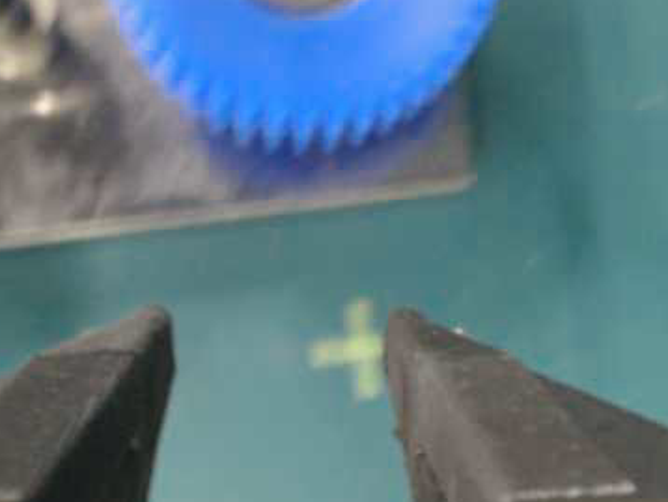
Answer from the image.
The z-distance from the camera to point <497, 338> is 31.2 centimeters.
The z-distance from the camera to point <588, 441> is 10.2 centimeters.
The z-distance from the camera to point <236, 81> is 24.0 centimeters.
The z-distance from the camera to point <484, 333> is 31.2 centimeters.
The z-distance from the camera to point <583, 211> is 31.7 centimeters.
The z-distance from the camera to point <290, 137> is 24.8 centimeters.
